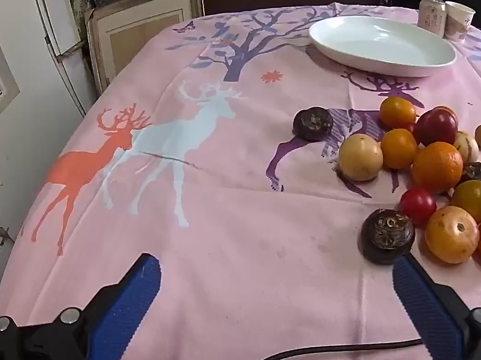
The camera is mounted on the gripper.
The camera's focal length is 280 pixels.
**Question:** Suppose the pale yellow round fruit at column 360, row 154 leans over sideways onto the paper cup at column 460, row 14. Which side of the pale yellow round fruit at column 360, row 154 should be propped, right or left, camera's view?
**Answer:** right

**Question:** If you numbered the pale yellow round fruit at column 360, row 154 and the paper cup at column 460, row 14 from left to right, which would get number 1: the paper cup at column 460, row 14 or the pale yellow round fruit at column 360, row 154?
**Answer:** the pale yellow round fruit

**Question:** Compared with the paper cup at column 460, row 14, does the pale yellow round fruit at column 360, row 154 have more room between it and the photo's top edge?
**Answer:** yes

